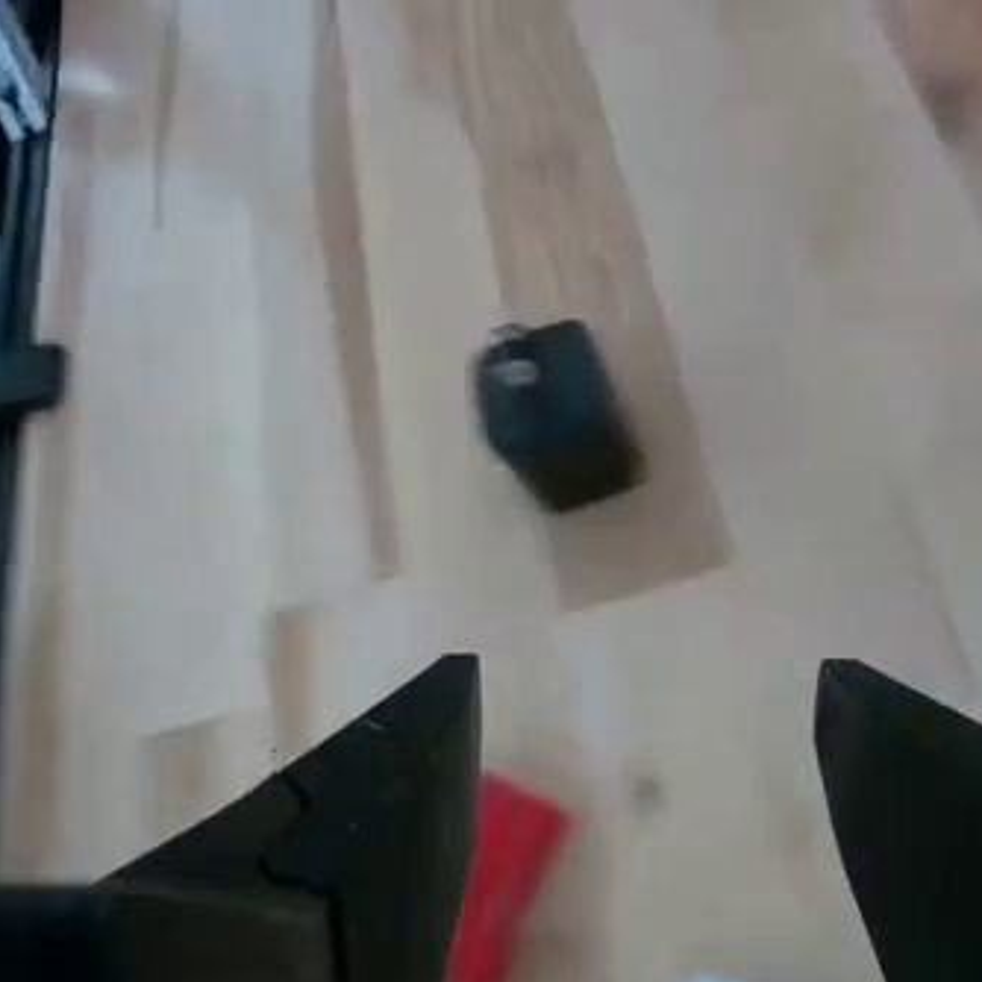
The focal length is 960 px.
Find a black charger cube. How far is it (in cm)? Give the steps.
Pixel: (554, 427)
Endpoints: (517, 330), (584, 503)
Span in the image = sqrt((584 - 517)^2 + (503 - 330)^2) = 186 px
True span: about 4.8 cm
Depth = focal length * true span / span in the image = 960 * 4.8 / 186 = 24.8 cm
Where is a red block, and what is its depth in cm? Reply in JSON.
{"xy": [521, 824], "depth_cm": 21.7}
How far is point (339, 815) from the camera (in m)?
0.068
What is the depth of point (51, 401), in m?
0.345
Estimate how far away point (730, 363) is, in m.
0.262
